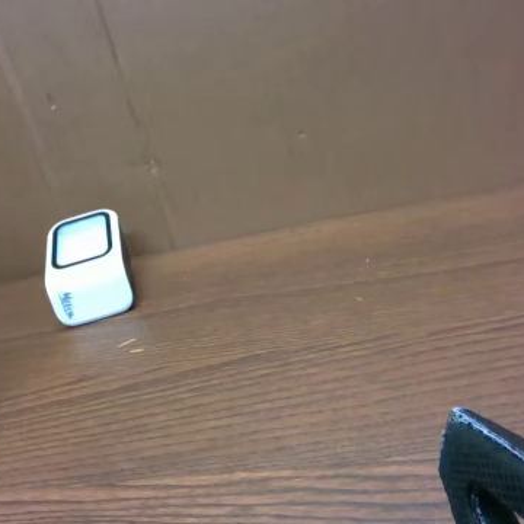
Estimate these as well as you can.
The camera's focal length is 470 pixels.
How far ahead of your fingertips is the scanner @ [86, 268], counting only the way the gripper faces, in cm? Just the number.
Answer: 39.5
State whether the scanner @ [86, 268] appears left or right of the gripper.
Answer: left
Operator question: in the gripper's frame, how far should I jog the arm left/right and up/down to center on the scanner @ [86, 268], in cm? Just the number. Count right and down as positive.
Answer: [-13.8, 15.2]
